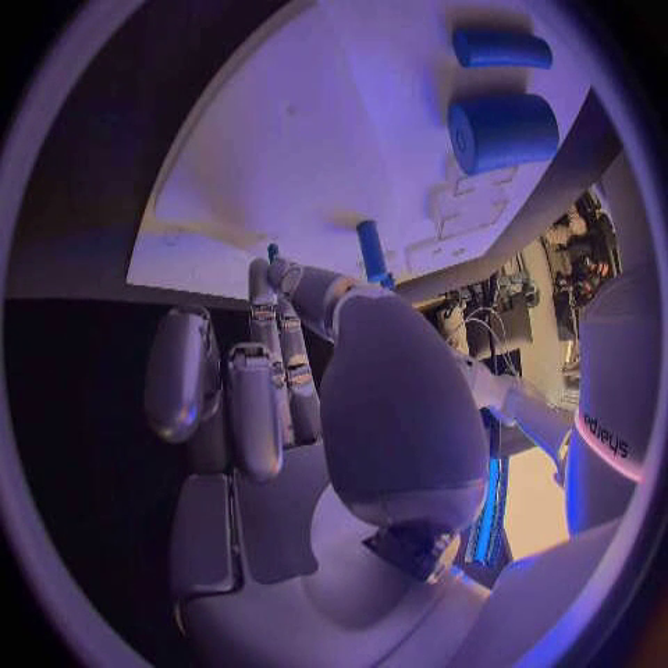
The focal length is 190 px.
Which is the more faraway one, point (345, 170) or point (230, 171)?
Point (345, 170)
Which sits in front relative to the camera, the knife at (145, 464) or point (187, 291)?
Not in the image
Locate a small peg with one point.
(373, 253)
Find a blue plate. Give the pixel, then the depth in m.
Not in this picture
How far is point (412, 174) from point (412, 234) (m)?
0.08 m
